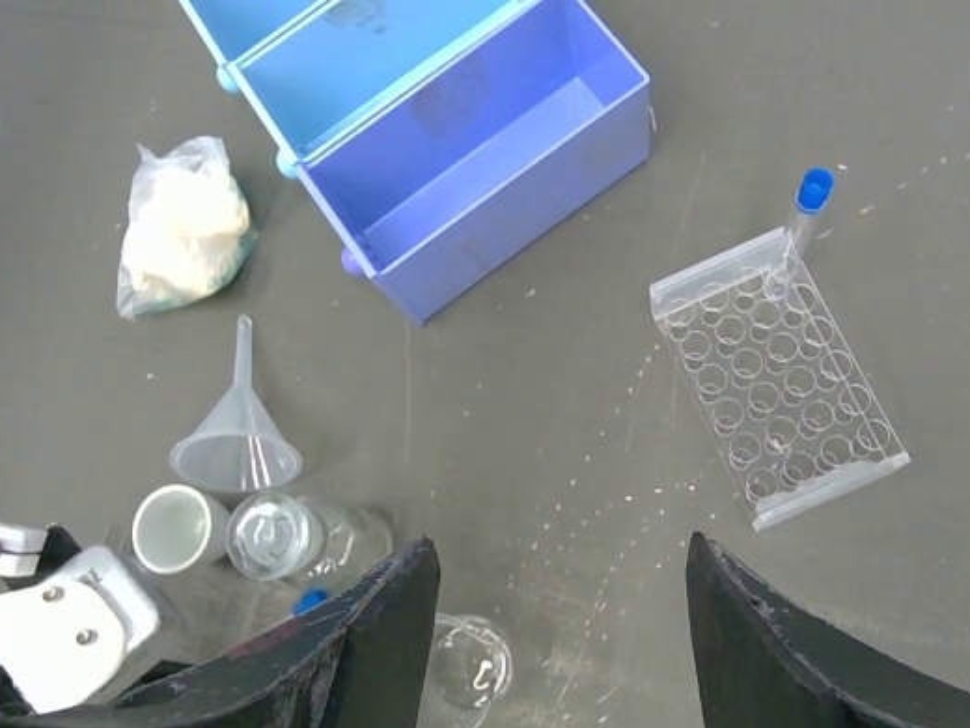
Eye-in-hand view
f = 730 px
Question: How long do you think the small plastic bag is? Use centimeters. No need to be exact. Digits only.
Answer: 10

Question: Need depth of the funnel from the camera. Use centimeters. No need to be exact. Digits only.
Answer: 40

